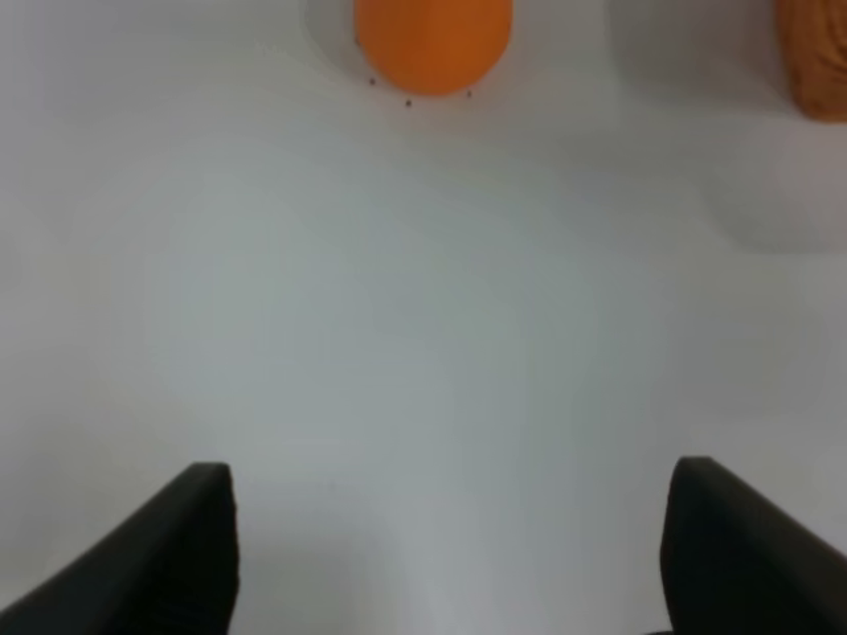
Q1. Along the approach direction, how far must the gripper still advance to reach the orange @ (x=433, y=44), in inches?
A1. 12.3 in

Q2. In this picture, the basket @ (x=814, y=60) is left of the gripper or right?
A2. right

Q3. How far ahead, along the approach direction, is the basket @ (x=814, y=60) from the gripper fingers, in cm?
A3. 29.5 cm

